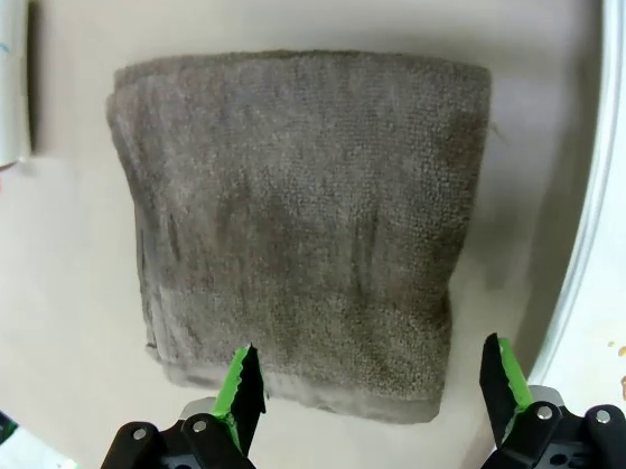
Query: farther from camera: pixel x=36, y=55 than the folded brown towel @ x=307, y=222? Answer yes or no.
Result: Yes
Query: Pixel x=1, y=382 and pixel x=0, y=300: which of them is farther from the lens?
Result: Pixel x=1, y=382
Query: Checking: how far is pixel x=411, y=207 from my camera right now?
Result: ~14.7 cm
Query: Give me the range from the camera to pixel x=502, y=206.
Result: ~14.7 cm
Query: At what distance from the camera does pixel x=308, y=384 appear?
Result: ~18.3 cm
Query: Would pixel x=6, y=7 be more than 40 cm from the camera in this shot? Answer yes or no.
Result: No
